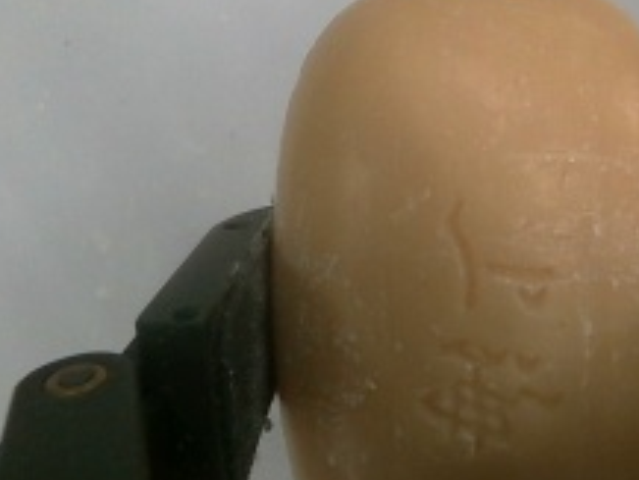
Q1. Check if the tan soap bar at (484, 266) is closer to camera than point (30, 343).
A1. Yes.

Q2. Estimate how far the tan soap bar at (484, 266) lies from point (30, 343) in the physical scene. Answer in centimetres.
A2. 12.9 centimetres.

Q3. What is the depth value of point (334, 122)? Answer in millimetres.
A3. 71 millimetres.

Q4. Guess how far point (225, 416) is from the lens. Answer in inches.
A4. 2.8 inches.

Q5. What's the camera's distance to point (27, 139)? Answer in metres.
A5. 0.159 metres.

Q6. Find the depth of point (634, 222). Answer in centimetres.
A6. 6.4 centimetres.

